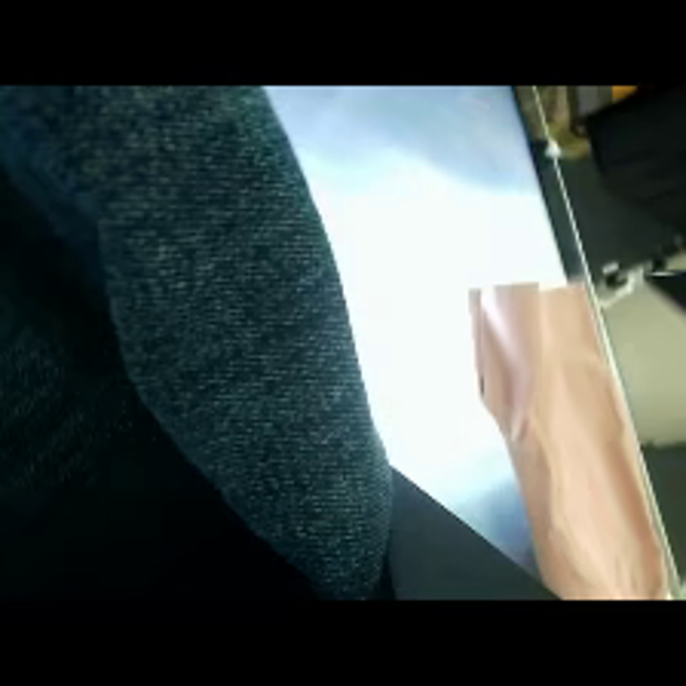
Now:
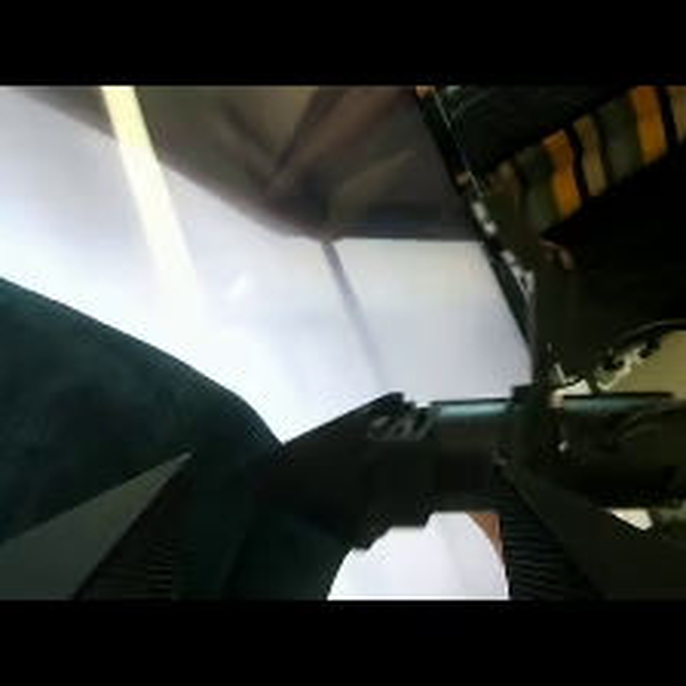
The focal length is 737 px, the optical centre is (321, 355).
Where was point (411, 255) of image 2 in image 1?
[450, 116]
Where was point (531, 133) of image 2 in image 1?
out of view
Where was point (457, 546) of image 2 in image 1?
[467, 436]
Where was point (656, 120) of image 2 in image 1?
out of view
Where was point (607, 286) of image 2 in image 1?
[642, 189]
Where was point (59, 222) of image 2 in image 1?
out of view
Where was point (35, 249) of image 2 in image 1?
out of view
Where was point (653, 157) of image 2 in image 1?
out of view
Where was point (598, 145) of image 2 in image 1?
out of view
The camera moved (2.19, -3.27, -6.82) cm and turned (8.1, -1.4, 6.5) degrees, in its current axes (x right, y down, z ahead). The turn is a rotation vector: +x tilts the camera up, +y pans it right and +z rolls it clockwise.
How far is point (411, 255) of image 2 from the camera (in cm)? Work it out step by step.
Match in image 1: (450, 116)
Lens distortion: small
Corrected for the turn = (450, 116) rotated by (-8.1, 1.4, -6.5) degrees = (442, 212)
Parallax in y = 212 − 255 = -43 px
Pixels from centre = 212 − 355 = -143 px
Depth = (focal length × move down − pixels from centre × move ahead) ÷ parallax = (737 × (-3.27) − (-143) × (-6.82)) ÷ (-43) = (-2409.99 − 975.26) ÷ (-43) = -3385.25 ÷ (-43) = 78.7 cm
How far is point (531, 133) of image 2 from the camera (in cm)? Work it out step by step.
Match in image 1: out of view, so can't triangulate
Depth by eye ≈ 98.8 cm
